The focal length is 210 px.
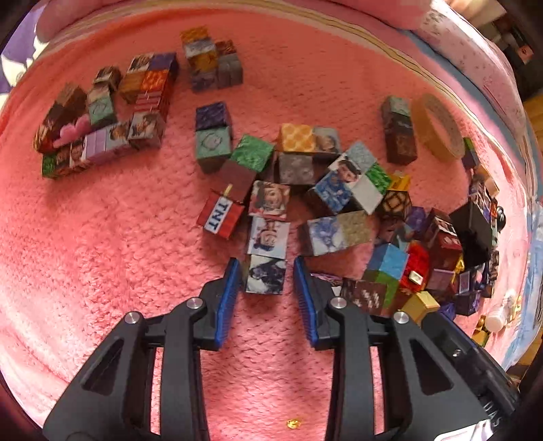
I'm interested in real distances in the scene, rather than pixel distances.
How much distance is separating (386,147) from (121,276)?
224 mm

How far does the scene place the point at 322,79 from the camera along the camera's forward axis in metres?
0.15

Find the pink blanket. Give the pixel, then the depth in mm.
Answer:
[102, 237], 111 mm

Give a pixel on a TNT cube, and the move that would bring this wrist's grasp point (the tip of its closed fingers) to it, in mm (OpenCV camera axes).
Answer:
(221, 219), offset (-24, -33, -23)

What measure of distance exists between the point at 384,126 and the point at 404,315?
0.16 m

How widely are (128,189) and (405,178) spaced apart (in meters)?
0.21

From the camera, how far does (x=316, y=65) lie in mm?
152

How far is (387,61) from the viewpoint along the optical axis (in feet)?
0.55

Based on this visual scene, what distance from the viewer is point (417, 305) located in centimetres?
11.3

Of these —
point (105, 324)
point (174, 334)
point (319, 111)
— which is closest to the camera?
point (174, 334)

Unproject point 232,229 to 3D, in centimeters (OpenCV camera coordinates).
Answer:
(-1.8, 0.7, 10.8)

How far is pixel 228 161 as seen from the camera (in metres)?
0.11

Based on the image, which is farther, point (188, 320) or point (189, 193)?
point (189, 193)

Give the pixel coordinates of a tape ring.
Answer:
(438, 127)

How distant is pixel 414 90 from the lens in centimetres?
16.6

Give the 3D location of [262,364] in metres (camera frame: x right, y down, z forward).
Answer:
(-0.004, 0.100, 0.115)

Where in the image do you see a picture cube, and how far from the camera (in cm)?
(265, 275), 10.3 cm

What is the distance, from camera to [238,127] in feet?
0.45

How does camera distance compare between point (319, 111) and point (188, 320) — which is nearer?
point (188, 320)

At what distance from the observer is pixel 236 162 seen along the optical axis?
0.367 ft

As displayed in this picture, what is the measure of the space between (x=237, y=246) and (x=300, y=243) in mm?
39
